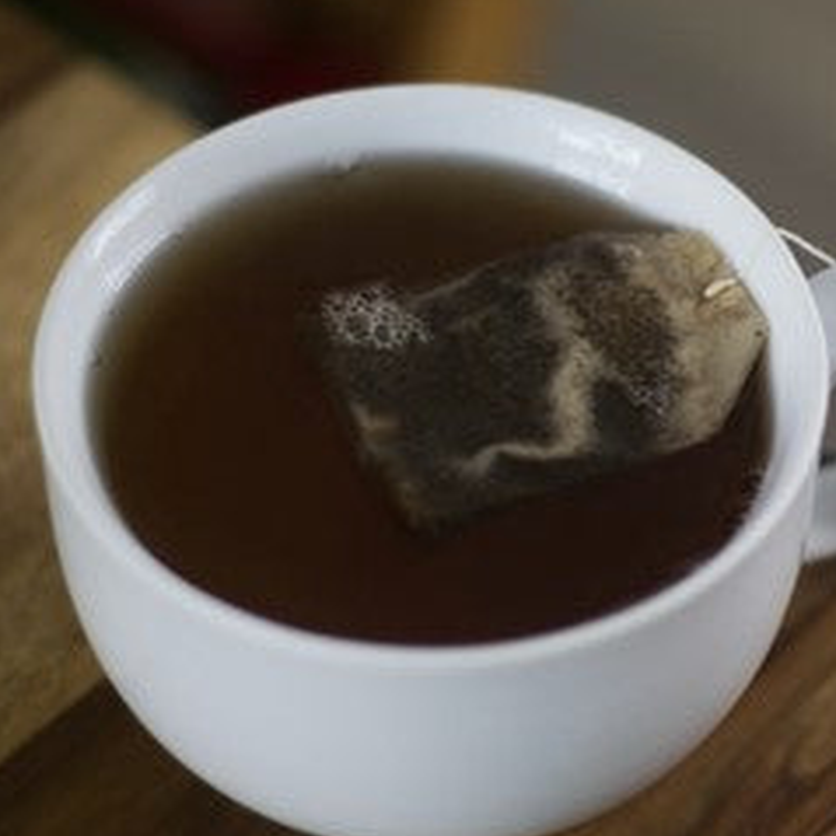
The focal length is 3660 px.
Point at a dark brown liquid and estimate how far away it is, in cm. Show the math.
Pixel: (292, 452)
Edge pixels: (117, 327), (704, 557)
Span in pixels = sqrt((704 - 117)^2 + (557 - 327)^2) = 630 px
Actual span ≈ 8.5 cm
Distance = focal length * actual span / span in pixels = 3660 * 8.5 / 630 = 49.4 cm
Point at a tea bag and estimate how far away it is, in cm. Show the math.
Pixel: (540, 369)
Edge pixels: (344, 411), (764, 320)
Span in pixels = sqrt((764 - 344)^2 + (411 - 320)^2) = 430 px
Actual span ≈ 5.9 cm
Distance = focal length * actual span / span in pixels = 3660 * 5.9 / 430 = 50.2 cm
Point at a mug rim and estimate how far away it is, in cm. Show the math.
Pixel: (285, 638)
Edge pixels: (33, 365), (823, 407)
Span in pixels = sqrt((823 - 33)^2 + (407 - 365)^2) = 791 px
Actual span ≈ 10.2 cm
Distance = focal length * actual span / span in pixels = 3660 * 10.2 / 791 = 47.2 cm
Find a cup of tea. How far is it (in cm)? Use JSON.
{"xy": [501, 596], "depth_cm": 48.0}
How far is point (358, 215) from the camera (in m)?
0.520
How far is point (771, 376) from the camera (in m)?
0.499
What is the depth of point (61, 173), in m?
0.584
